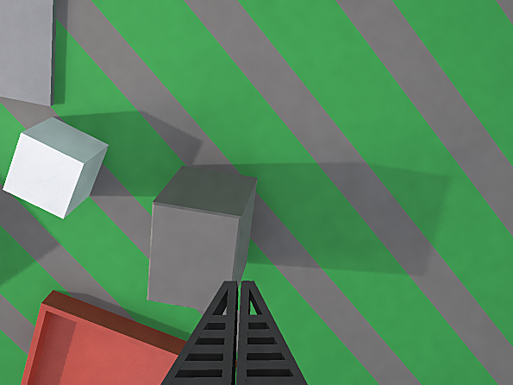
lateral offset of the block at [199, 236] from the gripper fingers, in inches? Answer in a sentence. Taken left-right from the claw, the block at [199, 236] is located 0.9 in to the left.
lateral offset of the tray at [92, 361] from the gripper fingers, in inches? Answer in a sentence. Taken left-right from the claw, the tray at [92, 361] is located 3.8 in to the left.
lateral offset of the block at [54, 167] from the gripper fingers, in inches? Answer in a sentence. Taken left-right from the claw, the block at [54, 167] is located 3.6 in to the left.
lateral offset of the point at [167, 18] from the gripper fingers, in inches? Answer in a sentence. Taken left-right from the claw, the point at [167, 18] is located 1.6 in to the left.
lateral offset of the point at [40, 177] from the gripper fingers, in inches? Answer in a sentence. Taken left-right from the claw, the point at [40, 177] is located 3.9 in to the left.
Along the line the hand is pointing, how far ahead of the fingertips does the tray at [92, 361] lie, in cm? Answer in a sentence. The axial distance from the jaws to the tray at [92, 361] is 7.9 cm.
